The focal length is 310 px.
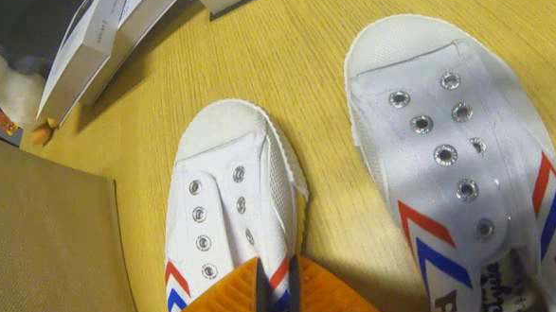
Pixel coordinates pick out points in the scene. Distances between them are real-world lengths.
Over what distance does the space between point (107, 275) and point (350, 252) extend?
0.203 metres

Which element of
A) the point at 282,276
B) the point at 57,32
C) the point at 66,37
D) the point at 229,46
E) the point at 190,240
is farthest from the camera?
the point at 57,32

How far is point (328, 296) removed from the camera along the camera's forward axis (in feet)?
0.356

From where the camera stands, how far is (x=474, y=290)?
3.77 inches

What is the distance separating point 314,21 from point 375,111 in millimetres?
141

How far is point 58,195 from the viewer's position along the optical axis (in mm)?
214

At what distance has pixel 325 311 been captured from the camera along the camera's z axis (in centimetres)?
9.9

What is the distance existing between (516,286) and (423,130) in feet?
0.300

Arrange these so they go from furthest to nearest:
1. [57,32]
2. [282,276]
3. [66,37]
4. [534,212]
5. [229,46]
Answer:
[57,32] > [66,37] > [229,46] > [282,276] > [534,212]

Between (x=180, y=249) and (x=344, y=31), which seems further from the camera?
(x=344, y=31)

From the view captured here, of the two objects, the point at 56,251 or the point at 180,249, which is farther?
the point at 56,251

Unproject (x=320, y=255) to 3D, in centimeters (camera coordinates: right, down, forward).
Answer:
(2.5, 6.7, 17.3)

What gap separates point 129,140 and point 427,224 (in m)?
0.299

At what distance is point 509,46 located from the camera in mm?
147

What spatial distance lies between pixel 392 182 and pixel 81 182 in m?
0.261

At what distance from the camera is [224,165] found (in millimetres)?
169

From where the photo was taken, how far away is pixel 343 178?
0.597ft

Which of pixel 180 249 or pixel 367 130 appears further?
pixel 180 249

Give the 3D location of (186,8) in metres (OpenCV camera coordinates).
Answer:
(-0.121, -0.221, 0.351)

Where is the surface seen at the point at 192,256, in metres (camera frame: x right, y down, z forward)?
(-0.046, 0.064, 0.158)

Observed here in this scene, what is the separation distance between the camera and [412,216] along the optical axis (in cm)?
11.8

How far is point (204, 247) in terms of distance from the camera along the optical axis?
156 millimetres

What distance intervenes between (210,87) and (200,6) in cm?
16.3
